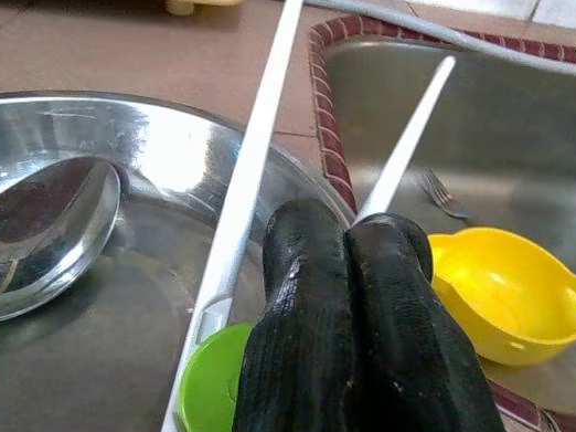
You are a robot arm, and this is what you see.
| the fork at 440,192 / the spoon at 29,233 distance | 367 mm |
| front-most of the green disc at 211,400, the yellow dish at 512,298 | The green disc |
| the surface at 533,180 range from camera | 447 mm |
| closest to lens, the fork at 440,192 or the spoon at 29,233 | The spoon |
| camera depth of the surface at 476,48 | 357 mm |
| sensor-to-surface at 531,330 distance | 305 mm |
| relative depth the surface at 553,35 wrt the surface at 77,190 | 247 mm |
| the surface at 560,332 vs the surface at 92,165 farther | The surface at 560,332 |
